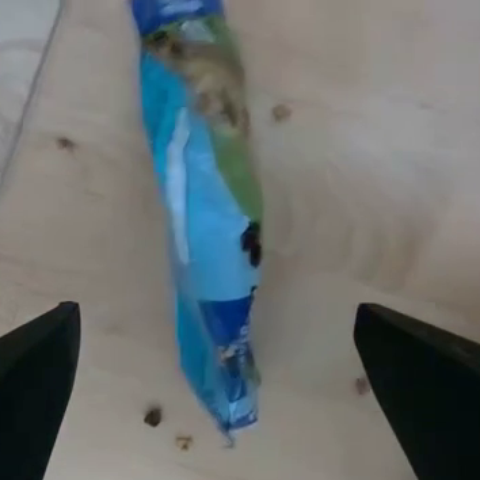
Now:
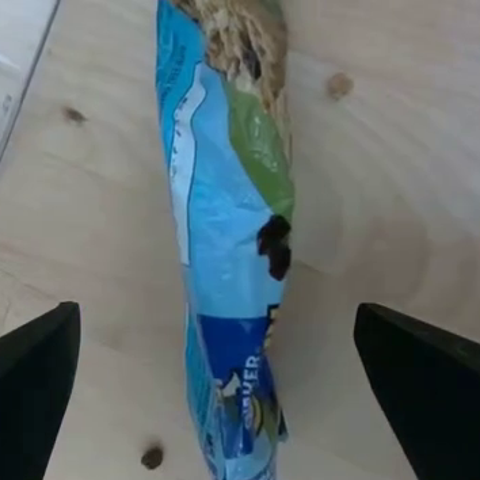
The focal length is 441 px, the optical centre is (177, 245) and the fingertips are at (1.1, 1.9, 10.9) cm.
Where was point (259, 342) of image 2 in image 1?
[246, 315]
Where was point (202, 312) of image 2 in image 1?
[202, 298]
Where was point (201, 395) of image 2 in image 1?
[197, 361]
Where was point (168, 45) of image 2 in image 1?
[154, 90]
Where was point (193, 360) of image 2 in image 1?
[187, 335]
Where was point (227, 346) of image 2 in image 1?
[223, 321]
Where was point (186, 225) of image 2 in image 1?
[184, 234]
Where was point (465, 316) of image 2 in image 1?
[380, 275]
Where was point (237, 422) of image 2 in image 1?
[236, 375]
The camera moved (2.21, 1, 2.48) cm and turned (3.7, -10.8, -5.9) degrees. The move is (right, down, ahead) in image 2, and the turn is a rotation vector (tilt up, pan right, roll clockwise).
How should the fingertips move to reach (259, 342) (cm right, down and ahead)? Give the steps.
In image 1: (246, 315)
Lens distortion: small
Without the rotation = (246, 315) rotated by (-3.7, 10.8, 5.9) degrees = (327, 360)
Shift in x = 327 - 259 = 68 px
Pixels from centre = 327 - 177 = 150 px
Depth = (focal length * move right - pixels from centre * move ahead) / shift = (441 * 2.21 - 150 * 2.48) / 68 = (974.61 - 372) / 68 = 602.61 / 68 = 8.9 cm
Right of the camera = (x - centre x) * depth / focal length = (259 - 177) * 8.9 / 441 = 1.7 cm
Down from the camera = (y - centre y) * depth / focal length = (342 - 245) * 8.9 / 441 = 2.0 cm
Offset = (right, down, depth) - fingertips = (1.7, 2.0, 8.9) - (1.1, 1.9, 10.9) = (0.6, 0.1, -2.0) cm
If I closed now, would that point be between the fingertips? yes
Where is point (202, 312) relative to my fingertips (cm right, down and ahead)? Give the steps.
In image 1: (202, 298)
Lens distortion: small
Without the rotation = (202, 298) rotated by (-3.7, 10.8, 5.9) degrees = (281, 336)
Shift in x = 281 - 202 = 79 px
Pixels from centre = 281 - 177 = 104 px
Depth = (focal length * move right - pixels from centre * move ahead) / shift = (441 * 2.21 - 104 * 2.48) / 79 = (974.61 - 257.92) / 79 = 716.69 / 79 = 9.1 cm
Right of the camera = (x - centre x) * depth / focal length = (202 - 177) * 9.1 / 441 = 0.5 cm
Down from the camera = (y - centre y) * depth / focal length = (312 - 245) * 9.1 / 441 = 1.4 cm
Offset = (right, down, depth) - fingertips = (0.5, 1.4, 9.1) - (1.1, 1.9, 10.9) = (-0.6, -0.5, -1.8) cm
If I closed now, would that point be between the fingertips? maybe
